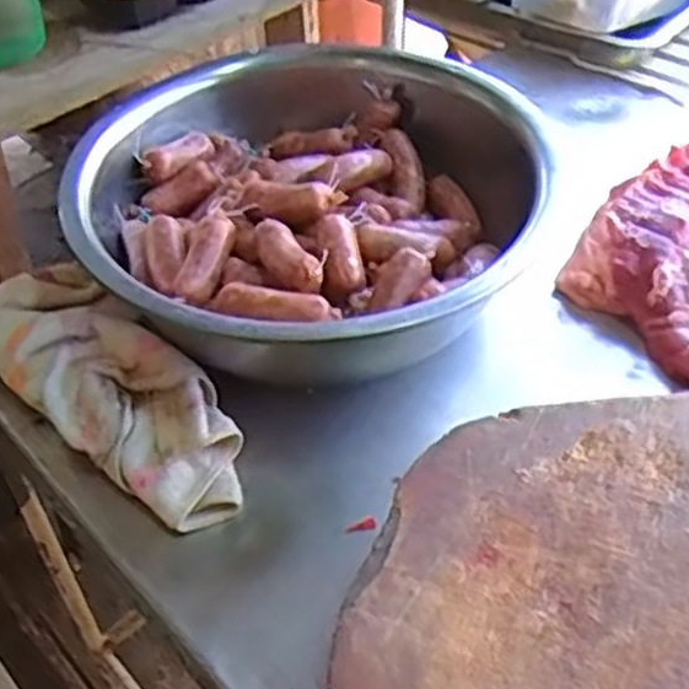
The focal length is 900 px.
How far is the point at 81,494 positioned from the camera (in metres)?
0.622

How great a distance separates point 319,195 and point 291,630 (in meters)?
0.330

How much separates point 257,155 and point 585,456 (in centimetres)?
44.7

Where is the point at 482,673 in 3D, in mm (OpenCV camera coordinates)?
(65, 158, 432)

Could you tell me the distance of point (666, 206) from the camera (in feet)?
2.494

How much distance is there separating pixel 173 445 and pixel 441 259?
0.253 m

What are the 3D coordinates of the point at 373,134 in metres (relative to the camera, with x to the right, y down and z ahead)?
(0.025, -0.187, 0.816)

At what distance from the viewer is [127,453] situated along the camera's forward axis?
0.619 metres

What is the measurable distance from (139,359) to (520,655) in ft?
1.175

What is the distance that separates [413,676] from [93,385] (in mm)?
328

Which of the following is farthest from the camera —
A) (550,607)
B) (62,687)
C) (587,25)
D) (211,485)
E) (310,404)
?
(62,687)

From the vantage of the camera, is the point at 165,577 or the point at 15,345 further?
the point at 15,345

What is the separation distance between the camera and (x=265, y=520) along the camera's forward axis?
1.989 feet

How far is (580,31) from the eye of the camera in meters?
1.037

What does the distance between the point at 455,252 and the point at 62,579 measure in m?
0.559

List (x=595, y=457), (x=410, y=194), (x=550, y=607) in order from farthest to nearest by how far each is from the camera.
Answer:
(x=410, y=194) → (x=595, y=457) → (x=550, y=607)

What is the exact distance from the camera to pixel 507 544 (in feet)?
1.588

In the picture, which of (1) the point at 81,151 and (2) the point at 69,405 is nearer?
(2) the point at 69,405

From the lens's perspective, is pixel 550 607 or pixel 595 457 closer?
pixel 550 607

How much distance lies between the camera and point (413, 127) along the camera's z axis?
85.8 centimetres

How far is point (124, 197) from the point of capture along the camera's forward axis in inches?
29.77

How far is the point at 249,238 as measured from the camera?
684 millimetres

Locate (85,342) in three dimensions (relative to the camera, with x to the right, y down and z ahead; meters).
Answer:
(-0.196, -0.002, 0.667)
